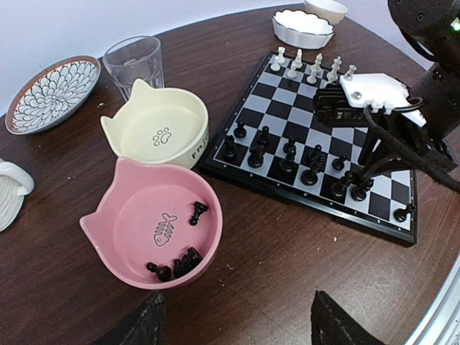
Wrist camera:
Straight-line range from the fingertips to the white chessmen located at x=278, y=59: 39.6 centimetres.
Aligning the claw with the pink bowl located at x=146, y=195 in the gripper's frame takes 10.4 centimetres left and 3.6 centimetres down.
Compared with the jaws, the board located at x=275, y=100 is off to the right.
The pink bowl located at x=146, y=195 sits 19.7 centimetres from the gripper's fingertips.
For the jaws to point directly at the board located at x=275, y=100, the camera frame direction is up.
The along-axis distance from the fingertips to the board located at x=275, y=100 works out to 28.7 centimetres.
